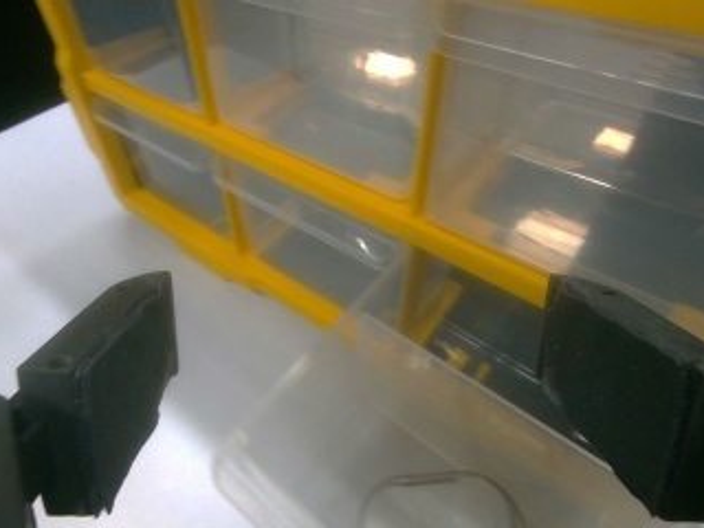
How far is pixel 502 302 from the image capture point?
19.7 cm

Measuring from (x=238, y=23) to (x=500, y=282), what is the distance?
5.93 inches

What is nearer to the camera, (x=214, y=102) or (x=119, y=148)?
(x=214, y=102)

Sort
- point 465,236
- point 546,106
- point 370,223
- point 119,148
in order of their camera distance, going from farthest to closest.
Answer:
point 119,148 > point 370,223 > point 465,236 > point 546,106

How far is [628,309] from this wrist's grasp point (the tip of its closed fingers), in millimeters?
55

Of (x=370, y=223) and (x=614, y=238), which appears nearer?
(x=614, y=238)

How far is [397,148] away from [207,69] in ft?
0.343

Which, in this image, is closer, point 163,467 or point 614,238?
point 614,238

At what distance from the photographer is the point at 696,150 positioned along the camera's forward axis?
0.407ft

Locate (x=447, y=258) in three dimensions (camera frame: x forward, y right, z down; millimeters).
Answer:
(192, 37, -2)

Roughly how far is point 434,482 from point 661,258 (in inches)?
6.07

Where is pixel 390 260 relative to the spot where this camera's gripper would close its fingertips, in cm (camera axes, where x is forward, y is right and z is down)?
(9.7, 1.7, -0.8)

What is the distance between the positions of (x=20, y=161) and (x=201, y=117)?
0.292 m

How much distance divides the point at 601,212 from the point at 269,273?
20.0 cm

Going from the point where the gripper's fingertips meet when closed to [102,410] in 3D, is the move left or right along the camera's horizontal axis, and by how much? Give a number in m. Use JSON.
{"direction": "left", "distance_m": 0.035}

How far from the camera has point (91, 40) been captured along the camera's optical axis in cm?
27.6

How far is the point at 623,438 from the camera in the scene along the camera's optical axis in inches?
3.15

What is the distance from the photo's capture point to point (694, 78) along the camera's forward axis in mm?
112

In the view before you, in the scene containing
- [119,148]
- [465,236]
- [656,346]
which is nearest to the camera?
[656,346]

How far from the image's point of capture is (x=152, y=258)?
34.3cm

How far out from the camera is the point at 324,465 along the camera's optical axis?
24.5 cm

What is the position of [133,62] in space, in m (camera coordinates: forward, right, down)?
(0.261, -0.124, -0.115)

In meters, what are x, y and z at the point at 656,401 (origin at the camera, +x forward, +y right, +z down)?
(0.074, 0.044, 0.020)

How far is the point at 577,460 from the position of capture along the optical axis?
0.509 feet

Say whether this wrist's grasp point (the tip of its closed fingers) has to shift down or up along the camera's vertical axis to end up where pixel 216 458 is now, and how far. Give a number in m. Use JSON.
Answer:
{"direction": "down", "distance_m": 0.054}

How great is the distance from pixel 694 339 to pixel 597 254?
8.7 cm

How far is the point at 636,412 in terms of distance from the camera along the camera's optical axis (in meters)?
0.077
